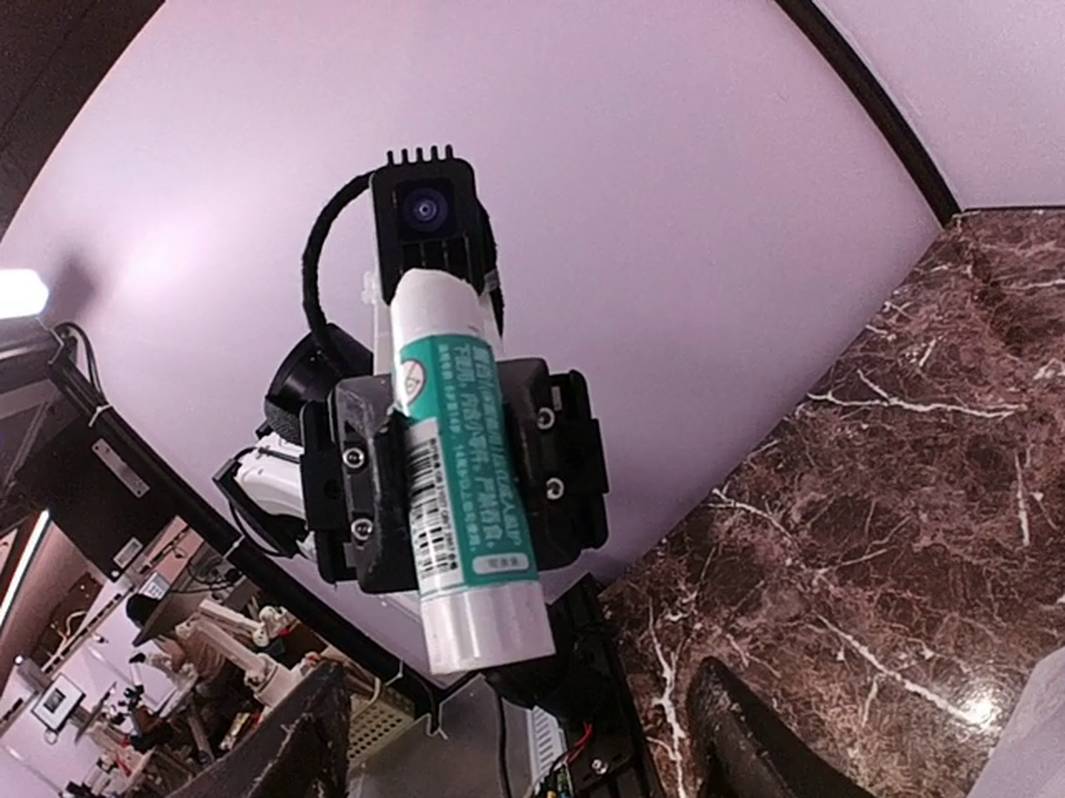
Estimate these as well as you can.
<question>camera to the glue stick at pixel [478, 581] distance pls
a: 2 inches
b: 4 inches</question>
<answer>b: 4 inches</answer>
